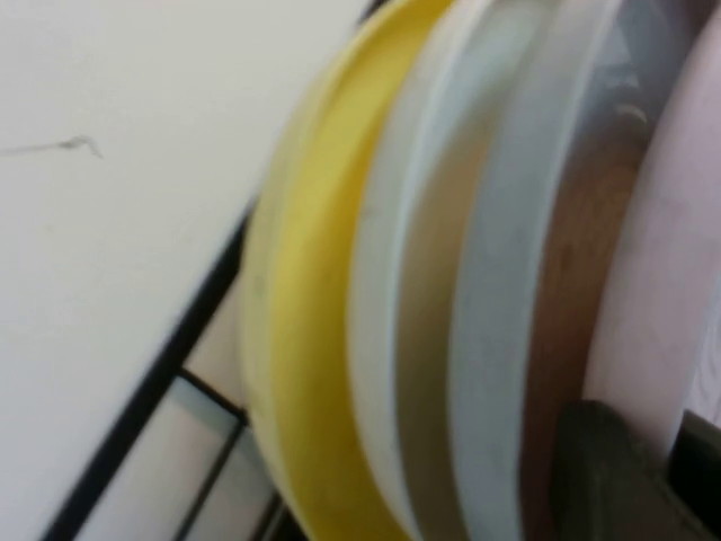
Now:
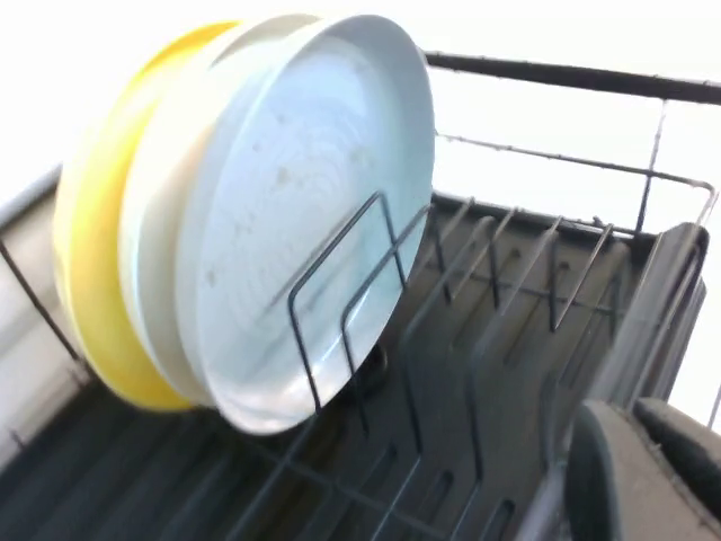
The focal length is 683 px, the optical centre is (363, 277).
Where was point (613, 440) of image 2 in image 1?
on the gripper
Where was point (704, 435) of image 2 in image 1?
on the gripper
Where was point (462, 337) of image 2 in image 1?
out of view
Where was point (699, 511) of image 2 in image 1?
on the gripper
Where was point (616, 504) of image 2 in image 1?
on the gripper
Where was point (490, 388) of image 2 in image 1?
out of view
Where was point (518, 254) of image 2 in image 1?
out of view
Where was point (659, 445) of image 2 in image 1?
on the gripper
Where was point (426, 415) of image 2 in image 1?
out of view
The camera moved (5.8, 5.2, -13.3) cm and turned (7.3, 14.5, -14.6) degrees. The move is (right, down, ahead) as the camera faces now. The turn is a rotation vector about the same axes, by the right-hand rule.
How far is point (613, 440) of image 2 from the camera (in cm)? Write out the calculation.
In image 1: it moves with the camera, so can't triangulate
Depth by eye ≈ 9.7 cm
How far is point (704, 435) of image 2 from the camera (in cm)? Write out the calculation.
In image 1: it moves with the camera, so can't triangulate
Depth by eye ≈ 9.9 cm
